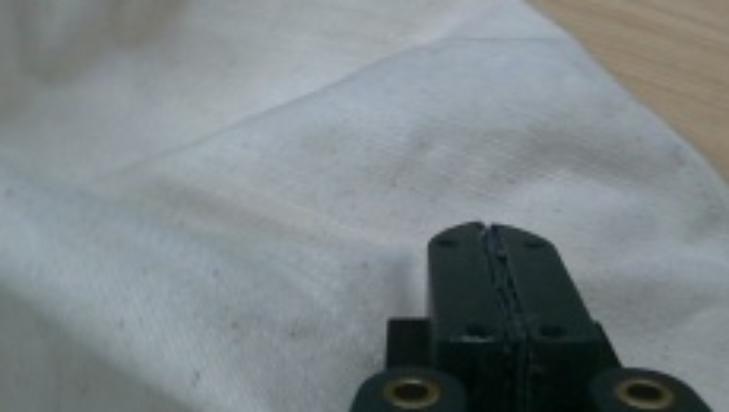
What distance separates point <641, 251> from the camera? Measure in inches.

6.2 in

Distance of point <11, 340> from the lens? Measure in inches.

5.7 in

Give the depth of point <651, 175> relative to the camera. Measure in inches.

6.5 in

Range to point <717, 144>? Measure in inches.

7.3 in

